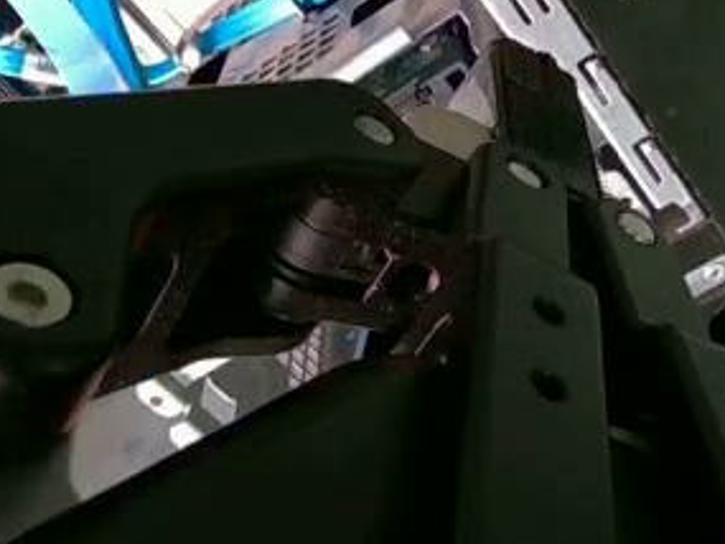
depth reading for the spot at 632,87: 187 millimetres
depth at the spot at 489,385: 81 millimetres
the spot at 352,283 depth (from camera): 113 millimetres
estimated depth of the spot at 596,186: 135 millimetres
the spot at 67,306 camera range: 76 millimetres
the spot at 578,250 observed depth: 126 millimetres
